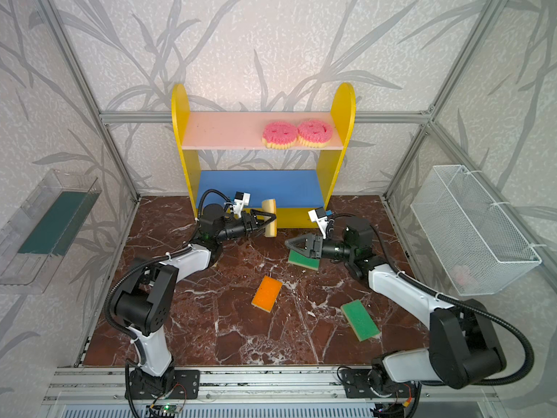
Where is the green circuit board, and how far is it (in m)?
(171, 408), 0.715 m
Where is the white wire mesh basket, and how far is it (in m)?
(485, 252), 0.625 m
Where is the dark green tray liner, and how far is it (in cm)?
(64, 219), 66.1 cm
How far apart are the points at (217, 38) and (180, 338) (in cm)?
92.5
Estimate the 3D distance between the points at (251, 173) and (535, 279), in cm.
91.2
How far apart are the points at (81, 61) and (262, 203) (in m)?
0.723
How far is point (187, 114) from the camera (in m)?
0.928
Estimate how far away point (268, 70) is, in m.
0.866
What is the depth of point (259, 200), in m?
0.842
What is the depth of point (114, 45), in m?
0.802
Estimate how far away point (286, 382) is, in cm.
76.8
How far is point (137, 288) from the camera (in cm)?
52.7
